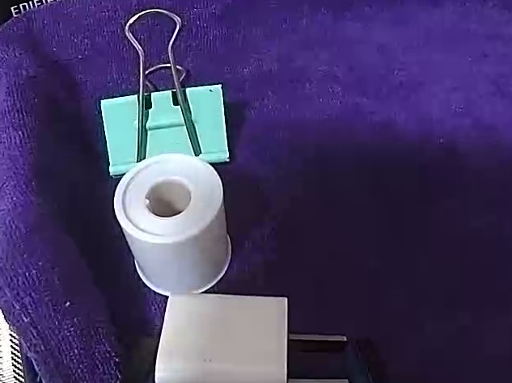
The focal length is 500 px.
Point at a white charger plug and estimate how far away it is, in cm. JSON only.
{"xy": [220, 361], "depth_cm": 10.3}
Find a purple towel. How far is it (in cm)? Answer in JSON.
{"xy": [425, 191], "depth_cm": 16.4}
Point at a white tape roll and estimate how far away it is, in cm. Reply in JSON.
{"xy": [171, 224], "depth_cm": 12.1}
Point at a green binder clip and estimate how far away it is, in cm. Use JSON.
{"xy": [163, 131], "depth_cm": 16.1}
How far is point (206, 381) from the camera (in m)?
0.101
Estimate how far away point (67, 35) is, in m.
0.175
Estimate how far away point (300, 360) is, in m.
0.122
